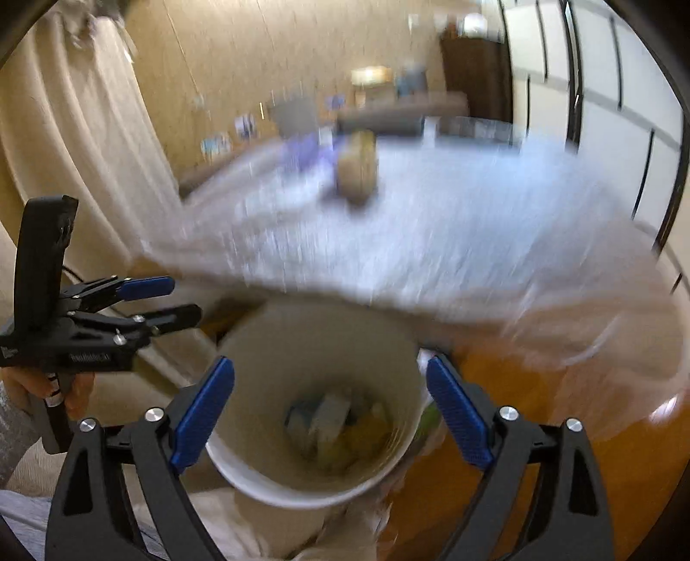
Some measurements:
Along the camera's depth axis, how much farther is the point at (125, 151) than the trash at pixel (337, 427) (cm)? About 33.0 centimetres
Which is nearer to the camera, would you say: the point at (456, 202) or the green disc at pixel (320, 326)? No green disc visible
